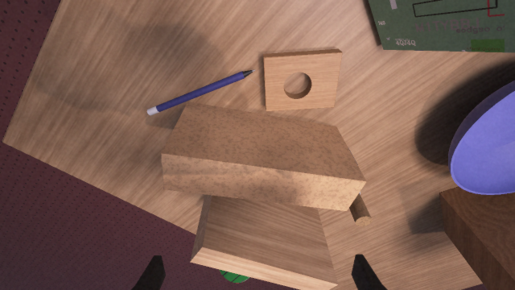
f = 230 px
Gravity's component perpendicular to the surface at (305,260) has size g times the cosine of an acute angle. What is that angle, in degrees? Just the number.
90
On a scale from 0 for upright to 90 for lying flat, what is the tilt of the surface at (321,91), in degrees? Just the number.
90
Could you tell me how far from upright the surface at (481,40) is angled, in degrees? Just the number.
22
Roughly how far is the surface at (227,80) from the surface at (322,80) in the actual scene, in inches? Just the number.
3.6
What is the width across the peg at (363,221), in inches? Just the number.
0.6
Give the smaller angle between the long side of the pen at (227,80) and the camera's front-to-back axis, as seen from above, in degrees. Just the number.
69
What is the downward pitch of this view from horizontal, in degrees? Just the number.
53
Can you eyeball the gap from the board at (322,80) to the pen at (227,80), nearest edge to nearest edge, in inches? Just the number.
0.3
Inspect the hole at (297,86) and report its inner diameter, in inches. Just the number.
1.1
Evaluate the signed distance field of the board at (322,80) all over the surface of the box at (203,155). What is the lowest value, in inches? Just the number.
0.4
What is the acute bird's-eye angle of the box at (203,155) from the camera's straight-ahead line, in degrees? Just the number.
78
